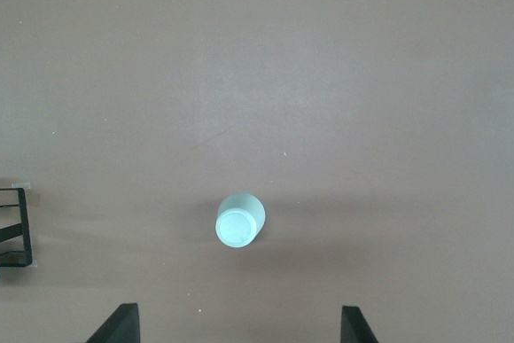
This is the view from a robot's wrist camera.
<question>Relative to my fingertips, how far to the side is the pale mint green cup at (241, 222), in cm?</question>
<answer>Left: 2.0 cm.</answer>
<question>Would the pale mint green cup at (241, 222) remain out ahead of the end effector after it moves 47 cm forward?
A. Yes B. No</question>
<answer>B. No</answer>
